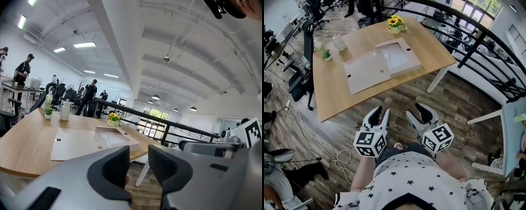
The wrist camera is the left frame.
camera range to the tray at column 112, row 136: 22 in.
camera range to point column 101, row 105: 57 in.
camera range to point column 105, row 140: 19 in.
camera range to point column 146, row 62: 144 in.
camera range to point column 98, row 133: 22 in.
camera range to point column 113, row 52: 60 in.
